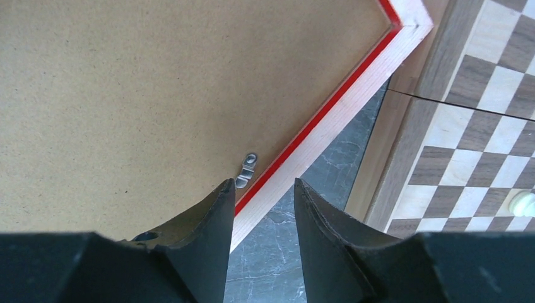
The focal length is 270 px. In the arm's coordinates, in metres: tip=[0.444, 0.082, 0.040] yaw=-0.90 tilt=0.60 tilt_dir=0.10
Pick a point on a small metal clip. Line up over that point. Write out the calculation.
Small metal clip: pixel (250, 162)
Spot straight below the gripper: (253, 169)
Error right in the image ~ -0.002 m
Error up in the image ~ 0.005 m
Image right, in the arm's axes = (cos(yaw), sin(yaw)) = (cos(-0.90), sin(-0.90)) = (0.622, -0.783)
Image up, in the arm's axes = (-sin(yaw), cos(yaw)) = (0.783, 0.622)
Move = error right * image right + error up * image up = -0.002 * (0.622, -0.783) + 0.005 * (0.783, 0.622) = (0.003, 0.005) m
Target = tip + move = (0.444, 0.082) + (0.003, 0.005) = (0.447, 0.087) m
Distance to move = sqrt(0.003**2 + 0.005**2) = 0.006 m
Lined up before the move (within 0.02 m)? 0.006 < 0.02, so yes
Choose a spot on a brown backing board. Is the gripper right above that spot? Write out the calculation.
Brown backing board: pixel (152, 88)
Spot straight below the gripper: (253, 169)
Error right in the image ~ -0.049 m
Error up in the image ~ 0.052 m
Image right, in the arm's axes = (cos(yaw), sin(yaw)) = (cos(-0.90), sin(-0.90)) = (0.622, -0.783)
Image up, in the arm's axes = (-sin(yaw), cos(yaw)) = (0.783, 0.622)
Move = error right * image right + error up * image up = -0.049 * (0.622, -0.783) + 0.052 * (0.783, 0.622) = (0.010, 0.071) m
Target = tip + move = (0.444, 0.082) + (0.010, 0.071) = (0.454, 0.153) m
Distance to move = sqrt(0.010**2 + 0.071**2) = 0.072 m
Lined up (within 0.02 m)? 0.072 >= 0.02, so no
